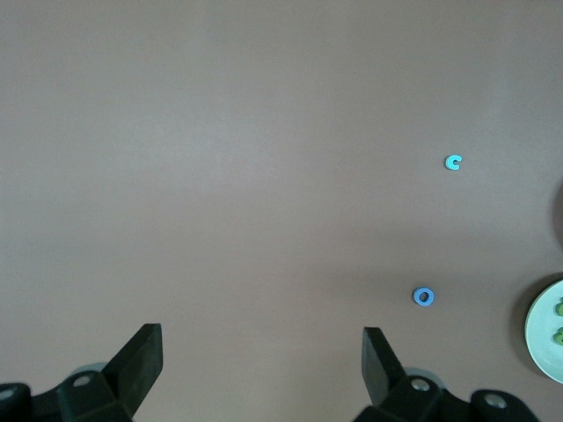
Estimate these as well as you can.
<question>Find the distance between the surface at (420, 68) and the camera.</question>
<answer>56.8 centimetres</answer>
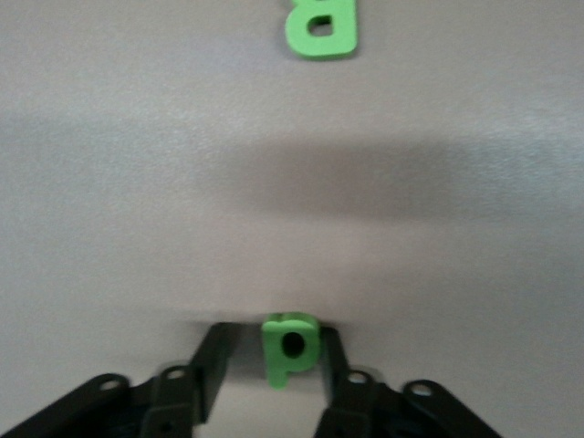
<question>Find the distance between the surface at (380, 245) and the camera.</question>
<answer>14.0 centimetres</answer>
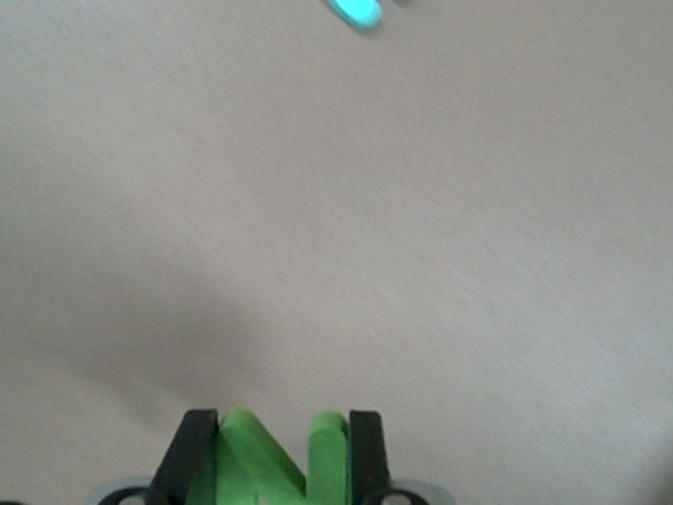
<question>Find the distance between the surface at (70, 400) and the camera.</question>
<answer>20.1 centimetres</answer>
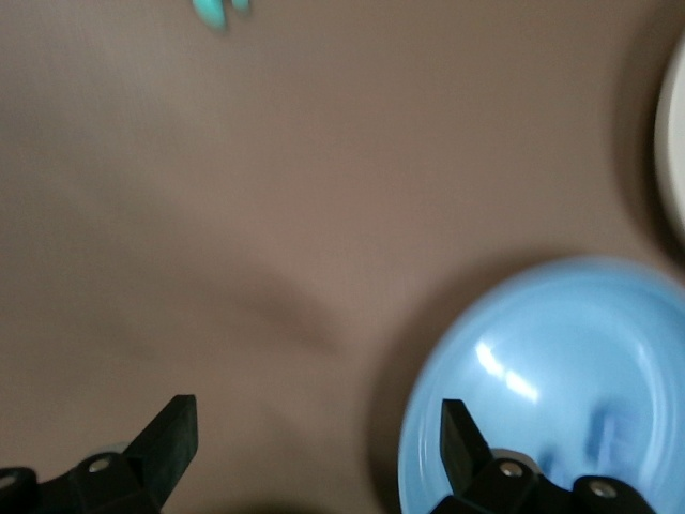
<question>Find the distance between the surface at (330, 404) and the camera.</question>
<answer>21.5 centimetres</answer>
